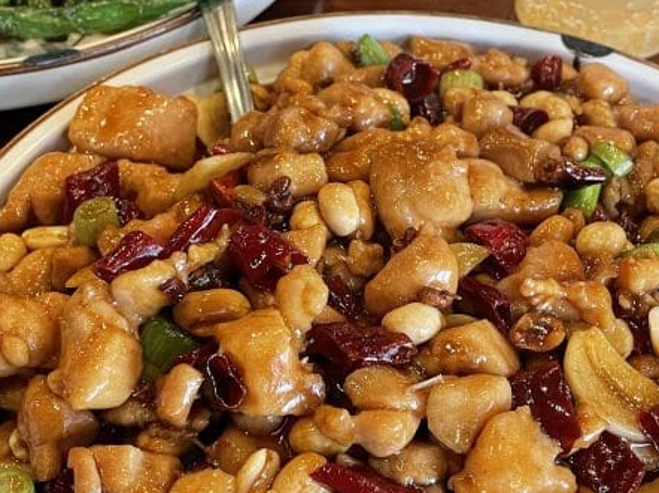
**Is the blistered green bean seen at <2, 20> out past 20cm from the camera?**
Yes.

**Say which is nearer to the lens: the sliced garlic seen at <607, 383> or the point at <506, 139>.**
The sliced garlic seen at <607, 383>.

**From the camera, how far is the point at <470, 228>? [cm]**
36.4cm.

**Distance between the sliced garlic seen at <607, 383> and the blistered green bean seen at <2, 20> please
[cm]**
22.9cm.

